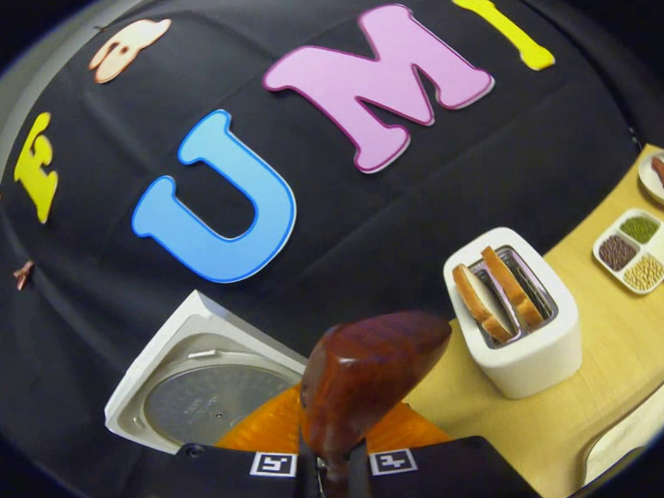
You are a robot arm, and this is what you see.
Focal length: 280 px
Estimate how far from the lens the spoon at pixel 369,372 is.
A. 0.098 m
B. 0.035 m
C. 0.058 m
-> C.
What's the camera depth reading for point 284,136?
A. 0.237 m
B. 0.137 m
C. 0.410 m
-> C.
Does the gap between the lens and point 475,331 exceed 0.1 m?
A. Yes
B. No
-> A.
How far from the camera would you say point 163,192 is?
A. 0.427 m
B. 0.269 m
-> A.
Which one's nearer, point 426,95 or point 333,318?
A. point 333,318
B. point 426,95
-> B.
Estimate depth: point 408,170.
A. 0.090 m
B. 0.433 m
C. 0.256 m
D. 0.152 m
-> B.
depth from camera for point 164,140
A. 0.615 m
B. 0.396 m
-> B.
